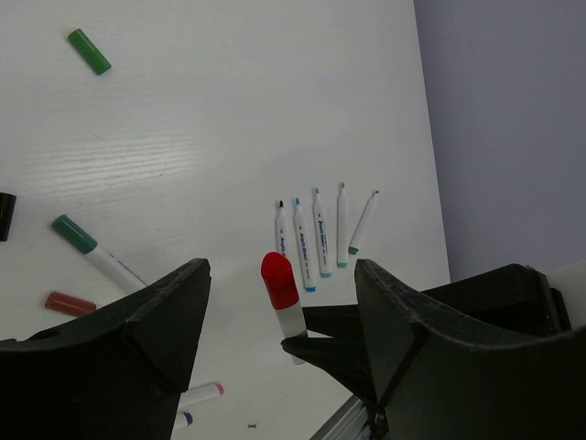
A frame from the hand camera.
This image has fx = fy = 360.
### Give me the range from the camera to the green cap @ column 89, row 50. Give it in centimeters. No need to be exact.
26 cm.

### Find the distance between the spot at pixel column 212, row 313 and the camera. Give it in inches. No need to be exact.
13 in.

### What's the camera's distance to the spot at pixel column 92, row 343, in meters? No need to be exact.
0.07 m.

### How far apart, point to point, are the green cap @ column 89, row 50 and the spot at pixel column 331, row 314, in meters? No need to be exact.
0.25 m.

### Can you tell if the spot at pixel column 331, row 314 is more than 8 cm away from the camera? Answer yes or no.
Yes.

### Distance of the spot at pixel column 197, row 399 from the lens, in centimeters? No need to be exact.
32 cm.

